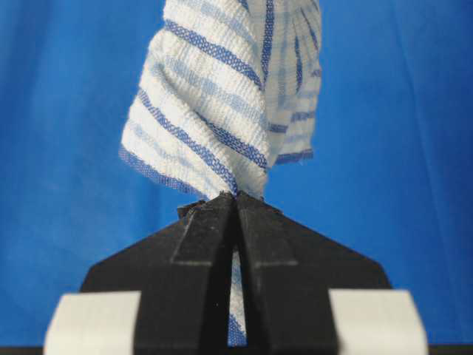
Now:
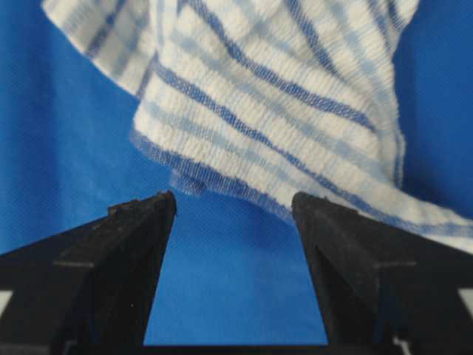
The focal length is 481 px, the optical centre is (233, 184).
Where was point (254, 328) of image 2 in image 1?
out of view
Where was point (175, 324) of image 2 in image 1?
out of view
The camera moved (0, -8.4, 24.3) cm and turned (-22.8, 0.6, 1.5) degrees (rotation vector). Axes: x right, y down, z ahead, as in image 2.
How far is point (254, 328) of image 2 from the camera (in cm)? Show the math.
Same point in image 1: out of view, so can't triangulate
Depth ≈ 21.6 cm
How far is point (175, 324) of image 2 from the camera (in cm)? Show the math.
Same point in image 1: out of view, so can't triangulate
Depth ≈ 21.6 cm
